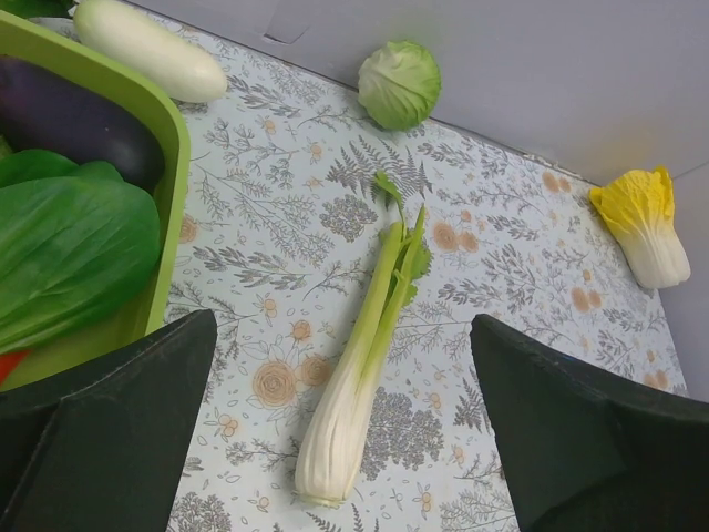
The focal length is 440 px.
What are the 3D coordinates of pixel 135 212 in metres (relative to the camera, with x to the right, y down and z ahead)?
(-0.129, -0.036, 0.266)

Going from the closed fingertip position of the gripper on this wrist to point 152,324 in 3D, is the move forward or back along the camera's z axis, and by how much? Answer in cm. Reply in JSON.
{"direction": "forward", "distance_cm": 12.3}

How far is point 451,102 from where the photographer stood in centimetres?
61.0

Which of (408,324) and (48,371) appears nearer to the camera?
(48,371)

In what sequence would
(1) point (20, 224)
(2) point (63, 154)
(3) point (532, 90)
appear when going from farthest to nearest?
(3) point (532, 90)
(2) point (63, 154)
(1) point (20, 224)

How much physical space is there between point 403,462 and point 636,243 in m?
0.569

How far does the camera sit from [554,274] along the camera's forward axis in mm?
636

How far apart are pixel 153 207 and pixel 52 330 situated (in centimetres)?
9.2

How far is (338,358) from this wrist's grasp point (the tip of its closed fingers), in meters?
0.277

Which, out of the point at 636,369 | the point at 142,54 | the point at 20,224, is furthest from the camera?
the point at 636,369

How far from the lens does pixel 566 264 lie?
0.662 metres

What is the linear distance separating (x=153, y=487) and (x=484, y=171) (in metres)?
0.621

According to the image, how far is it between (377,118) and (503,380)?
0.463m

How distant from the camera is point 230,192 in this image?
1.383ft

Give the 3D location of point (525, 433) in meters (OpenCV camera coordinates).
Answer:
(0.044, 0.040, 0.105)

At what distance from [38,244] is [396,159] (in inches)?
16.36

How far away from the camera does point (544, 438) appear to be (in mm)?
95

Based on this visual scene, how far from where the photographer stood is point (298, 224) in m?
0.447

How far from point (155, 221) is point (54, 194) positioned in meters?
0.057

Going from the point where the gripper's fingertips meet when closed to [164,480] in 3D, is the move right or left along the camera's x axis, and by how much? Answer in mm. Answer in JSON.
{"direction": "left", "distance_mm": 46}

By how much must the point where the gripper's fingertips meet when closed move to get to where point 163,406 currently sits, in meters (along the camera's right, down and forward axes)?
(-0.045, 0.017, -0.039)

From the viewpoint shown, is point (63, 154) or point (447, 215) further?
point (447, 215)

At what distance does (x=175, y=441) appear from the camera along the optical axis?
0.118 m

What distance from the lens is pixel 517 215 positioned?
640 mm

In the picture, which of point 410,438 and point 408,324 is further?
point 408,324

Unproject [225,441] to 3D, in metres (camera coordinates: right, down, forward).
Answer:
(-0.096, 0.137, 0.345)

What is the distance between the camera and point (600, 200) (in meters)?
0.732
